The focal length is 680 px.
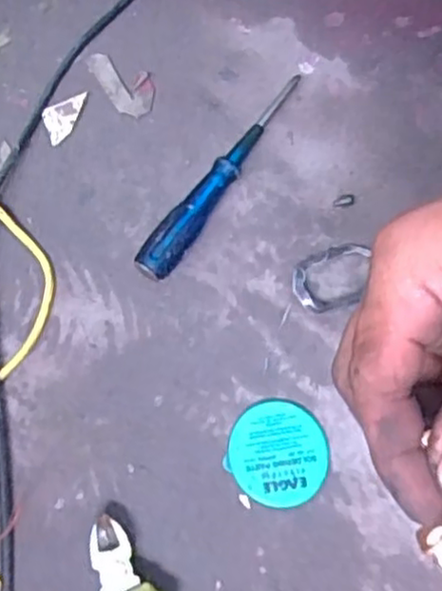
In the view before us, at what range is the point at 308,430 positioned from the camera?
470 millimetres

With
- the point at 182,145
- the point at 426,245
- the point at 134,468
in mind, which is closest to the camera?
the point at 426,245

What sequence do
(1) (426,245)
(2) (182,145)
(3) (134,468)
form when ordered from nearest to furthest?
(1) (426,245) < (3) (134,468) < (2) (182,145)

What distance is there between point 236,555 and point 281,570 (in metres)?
0.029

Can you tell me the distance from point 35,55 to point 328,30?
0.797ft

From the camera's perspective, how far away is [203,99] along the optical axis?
1.719 ft

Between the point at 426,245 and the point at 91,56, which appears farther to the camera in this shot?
the point at 91,56

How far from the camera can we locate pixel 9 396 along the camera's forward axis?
46.9cm

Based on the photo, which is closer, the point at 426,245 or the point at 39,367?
the point at 426,245

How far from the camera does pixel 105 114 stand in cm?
51.6

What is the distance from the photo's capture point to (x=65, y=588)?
17.47 inches

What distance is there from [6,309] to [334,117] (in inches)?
11.34

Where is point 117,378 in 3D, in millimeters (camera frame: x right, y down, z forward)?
(-72, 55, 476)

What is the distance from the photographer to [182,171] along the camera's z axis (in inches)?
19.98

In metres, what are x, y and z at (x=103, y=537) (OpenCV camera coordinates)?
(-0.073, 0.146, 0.440)

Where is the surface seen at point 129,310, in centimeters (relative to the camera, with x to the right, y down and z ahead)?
(-6.5, 1.0, 48.7)

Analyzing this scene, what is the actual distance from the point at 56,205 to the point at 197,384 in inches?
6.60

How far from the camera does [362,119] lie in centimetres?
52.7

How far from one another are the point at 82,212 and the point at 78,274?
0.047 metres

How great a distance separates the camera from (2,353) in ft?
1.548

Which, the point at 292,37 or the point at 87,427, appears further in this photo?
the point at 292,37

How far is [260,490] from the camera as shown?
1.511 feet

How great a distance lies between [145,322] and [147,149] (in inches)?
5.18
